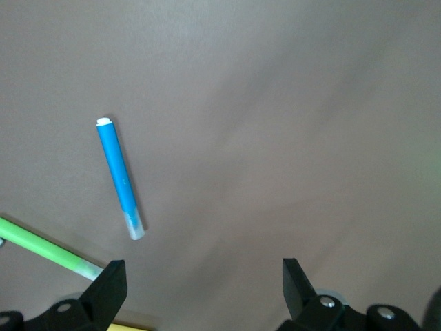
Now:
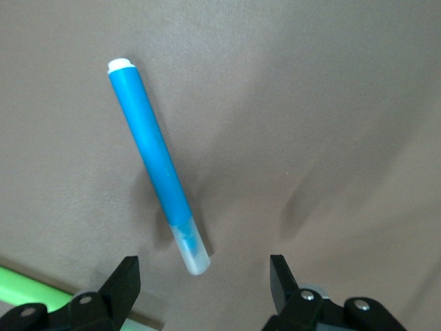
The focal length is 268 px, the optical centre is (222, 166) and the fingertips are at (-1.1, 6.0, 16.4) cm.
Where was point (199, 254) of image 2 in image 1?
[138, 229]
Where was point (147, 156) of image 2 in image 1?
[114, 175]
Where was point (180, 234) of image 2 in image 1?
[128, 216]
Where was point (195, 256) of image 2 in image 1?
[135, 229]
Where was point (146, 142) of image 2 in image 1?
[115, 168]
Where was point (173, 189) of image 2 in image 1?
[126, 191]
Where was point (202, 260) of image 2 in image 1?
[140, 232]
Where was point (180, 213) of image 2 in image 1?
[129, 204]
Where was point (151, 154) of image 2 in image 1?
[116, 174]
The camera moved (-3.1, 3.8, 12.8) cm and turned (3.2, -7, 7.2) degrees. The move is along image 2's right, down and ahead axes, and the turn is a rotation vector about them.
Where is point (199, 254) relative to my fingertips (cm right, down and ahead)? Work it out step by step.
In image 1: (138, 229)
Lens distortion: small
With the camera's turn undone = (138, 229) rotated by (-3.2, 7, -7.2) degrees = (181, 251)
Parallax in x = 181 - 199 = -18 px
Pixels from centre = 181 - 222 = -41 px
Depth = (focal length × move right - pixels from centre × move ahead) / parallax = (268 × (-3.1) - (-41) × 12.8) / (-18) = (-830.8 - (-524.8)) / (-18) = -306 / (-18) = 17.0 cm
Right of the camera = (x - centre x) × depth / focal length = (199 - 222) × 17.0 / 268 = -1.5 cm
Down from the camera = (y - centre y) × depth / focal length = (254 - 166) × 17.0 / 268 = 5.6 cm
Offset = (right, down, depth) - fingertips = (-1.5, 5.6, 17.0) - (-1.1, 6.0, 16.4) = (-0.4, -0.4, 0.6) cm
Between the fingers? maybe
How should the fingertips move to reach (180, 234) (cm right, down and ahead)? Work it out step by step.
In image 1: (128, 216)
Lens distortion: small
With the camera's turn undone = (128, 216) rotated by (-3.2, 7, -7.2) degrees = (170, 239)
Parallax in x = 170 - 180 = -10 px
Pixels from centre = 170 - 222 = -52 px
Depth = (focal length × move right - pixels from centre × move ahead) / parallax = (268 × (-3.1) - (-52) × 12.8) / (-10) = (-830.8 - (-665.6)) / (-10) = -165.2 / (-10) = 16.5 cm
Right of the camera = (x - centre x) × depth / focal length = (180 - 222) × 16.5 / 268 = -2.6 cm
Down from the camera = (y - centre y) × depth / focal length = (234 - 166) × 16.5 / 268 = 4.2 cm
Offset = (right, down, depth) - fingertips = (-2.6, 4.2, 16.5) - (-1.1, 6.0, 16.4) = (-1.5, -1.8, 0.1) cm
Between the fingers? maybe
